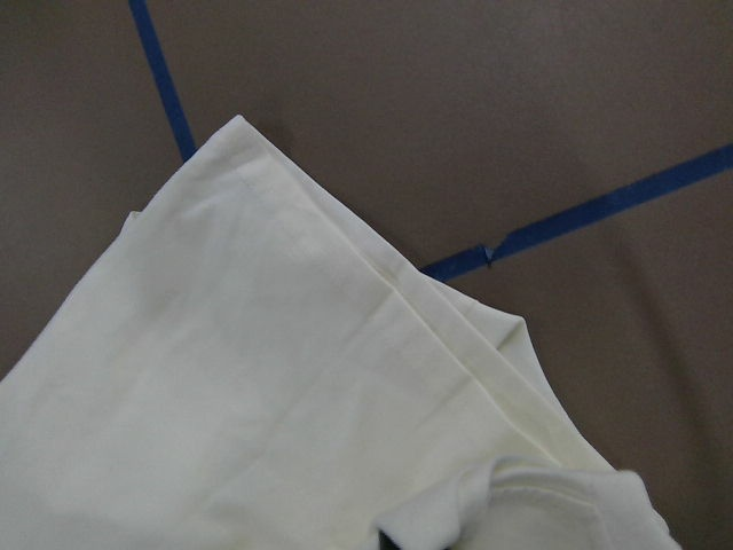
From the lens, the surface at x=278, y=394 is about 260 mm away.
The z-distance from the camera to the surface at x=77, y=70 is 313 mm.
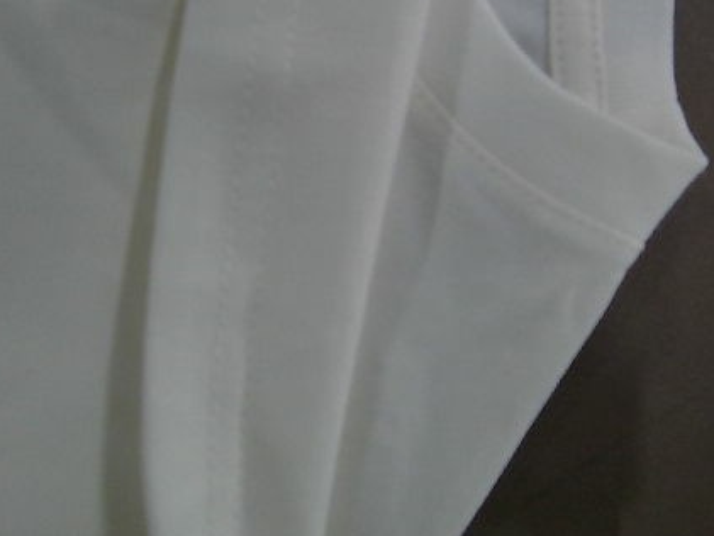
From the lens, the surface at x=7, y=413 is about 146 mm away.
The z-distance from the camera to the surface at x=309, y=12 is 150 mm.
